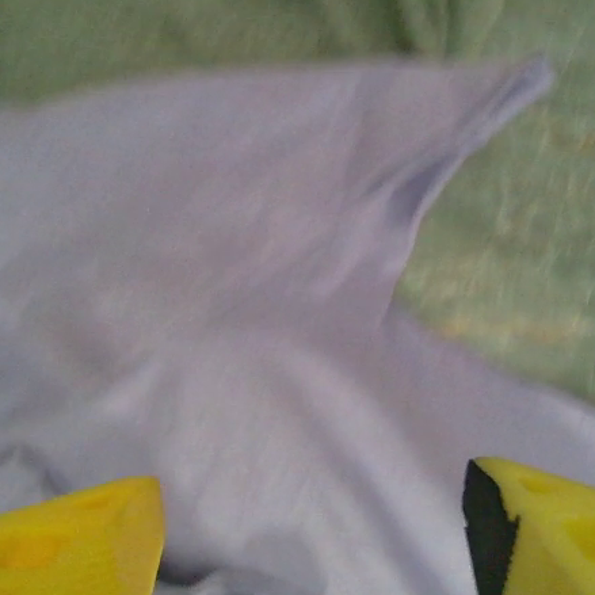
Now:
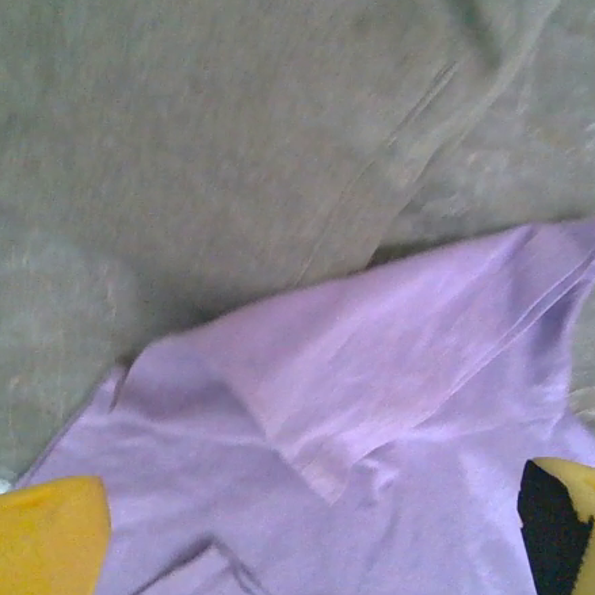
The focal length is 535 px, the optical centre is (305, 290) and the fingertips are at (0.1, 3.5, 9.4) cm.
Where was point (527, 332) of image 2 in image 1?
[369, 208]
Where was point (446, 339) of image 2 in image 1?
[245, 203]
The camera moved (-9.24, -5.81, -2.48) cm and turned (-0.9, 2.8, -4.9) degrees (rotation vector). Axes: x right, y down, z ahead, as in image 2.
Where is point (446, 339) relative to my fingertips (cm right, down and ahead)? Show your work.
In image 1: (245, 203)
Lens distortion: small
With the camera's turn undone = (245, 203) rotated by (0.9, -2.8, 4.9) degrees = (226, 188)
Disparity in x = 226 − 446 = -220 px
Pixels from centre = 226 − 305 = -79 px
Depth = (focal length × move right − pixels from centre × move ahead) ÷ disparity = (535 × (-9.24) − (-79) × (-2.48)) ÷ (-220) = (-4943.4 − 195.92) ÷ (-220) = -5139.32 ÷ (-220) = 23.4 cm
Right of the camera = (x − centre x) × depth ÷ focal length = (446 − 305) × 23.4 ÷ 535 = 6.2 cm
Down from the camera = (y − centre y) × depth ÷ focal length = (339 − 290) × 23.4 ÷ 535 = 2.1 cm
From the fingertips = (right, down, depth) − fingertips = (6.2, 2.1, 23.4) − (0.1, 3.5, 9.4) = (6.1, -1.4, 14.0) cm
Between the fingers? no
